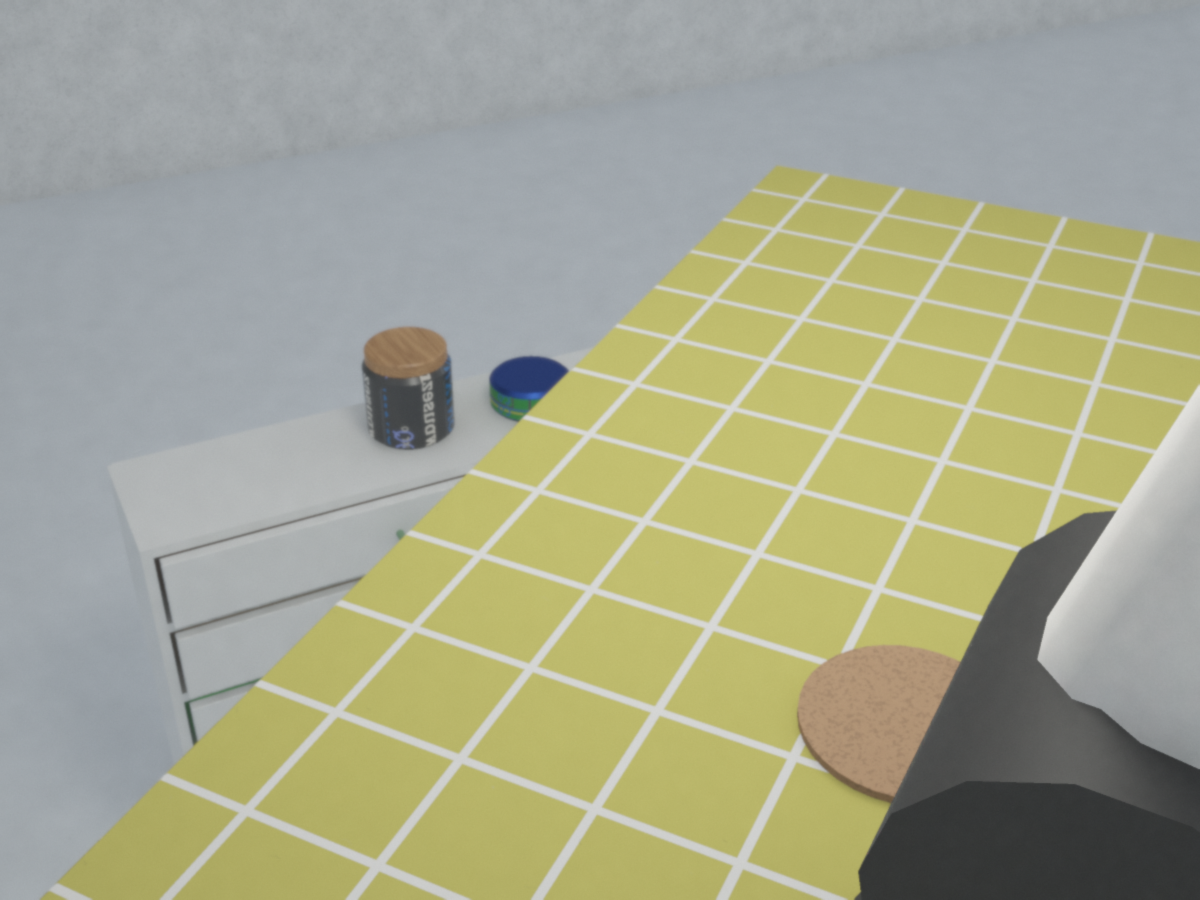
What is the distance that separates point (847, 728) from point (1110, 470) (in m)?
0.250

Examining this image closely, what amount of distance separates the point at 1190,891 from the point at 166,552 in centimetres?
108.8

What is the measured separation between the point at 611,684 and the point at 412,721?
0.083m

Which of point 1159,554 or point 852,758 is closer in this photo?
point 1159,554

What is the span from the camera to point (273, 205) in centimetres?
298.3

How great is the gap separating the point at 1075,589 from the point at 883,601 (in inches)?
11.51

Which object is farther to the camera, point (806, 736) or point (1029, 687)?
point (806, 736)

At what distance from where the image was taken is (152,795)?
528mm

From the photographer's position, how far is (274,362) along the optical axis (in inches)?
95.37

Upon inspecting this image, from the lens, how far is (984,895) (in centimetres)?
32.6

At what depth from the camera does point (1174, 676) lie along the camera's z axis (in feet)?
0.976

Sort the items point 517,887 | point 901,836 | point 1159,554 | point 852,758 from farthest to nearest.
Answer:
point 852,758
point 517,887
point 901,836
point 1159,554

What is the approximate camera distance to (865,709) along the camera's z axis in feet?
1.851

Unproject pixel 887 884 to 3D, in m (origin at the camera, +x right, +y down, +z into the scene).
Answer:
(0.070, 0.106, 0.340)

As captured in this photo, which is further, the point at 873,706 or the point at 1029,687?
the point at 873,706

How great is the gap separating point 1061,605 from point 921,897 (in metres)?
0.079

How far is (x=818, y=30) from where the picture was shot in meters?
3.709

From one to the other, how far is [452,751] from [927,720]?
189 millimetres

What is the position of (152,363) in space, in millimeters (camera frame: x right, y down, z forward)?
(-772, -149, 2416)

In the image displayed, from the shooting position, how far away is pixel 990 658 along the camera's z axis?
360 millimetres

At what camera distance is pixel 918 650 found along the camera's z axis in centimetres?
59.4

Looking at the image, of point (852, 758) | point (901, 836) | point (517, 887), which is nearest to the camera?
point (901, 836)

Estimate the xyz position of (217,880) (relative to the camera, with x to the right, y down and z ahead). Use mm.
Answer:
(-135, 152, 495)
